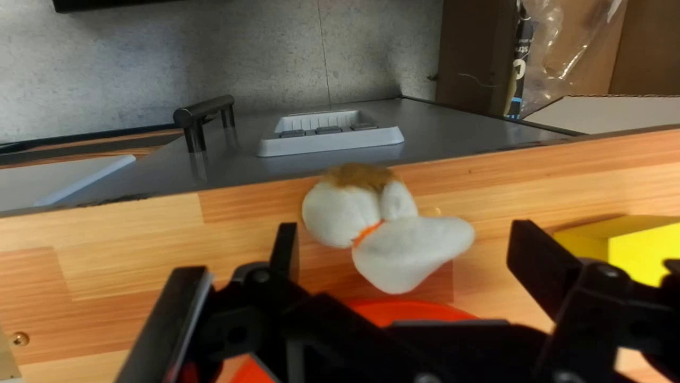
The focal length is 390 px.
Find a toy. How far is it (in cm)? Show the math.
Position in the image: (362, 218)
Edges: (317, 183), (439, 266)
Size in pixels = sqrt((439 - 317)^2 + (266 - 183)^2) = 148 px
Real size ≈ 6.1 cm
Distance from the camera = focal length * real size / size in pixels = 390 * 6.1 / 148 = 16.1 cm
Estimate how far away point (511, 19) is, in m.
0.347
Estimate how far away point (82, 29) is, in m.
0.628
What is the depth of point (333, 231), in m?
0.155
